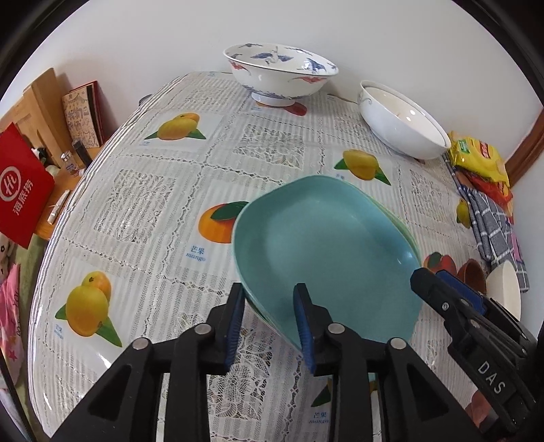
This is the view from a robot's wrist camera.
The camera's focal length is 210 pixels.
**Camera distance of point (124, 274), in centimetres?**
14.9

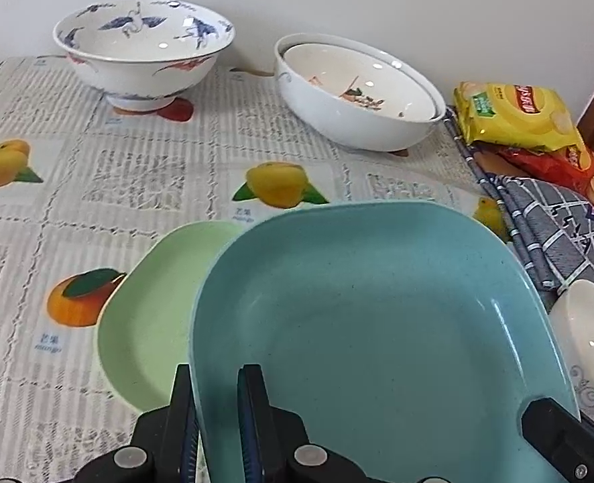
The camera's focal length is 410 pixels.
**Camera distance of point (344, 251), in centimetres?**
16.4

